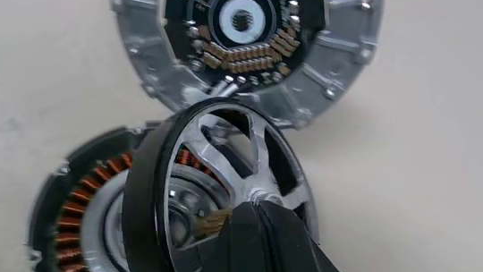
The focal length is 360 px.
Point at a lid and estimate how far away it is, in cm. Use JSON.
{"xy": [283, 29], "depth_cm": 12.6}
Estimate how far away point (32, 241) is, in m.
0.118
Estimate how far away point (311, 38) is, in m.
0.125
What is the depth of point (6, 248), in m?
0.140
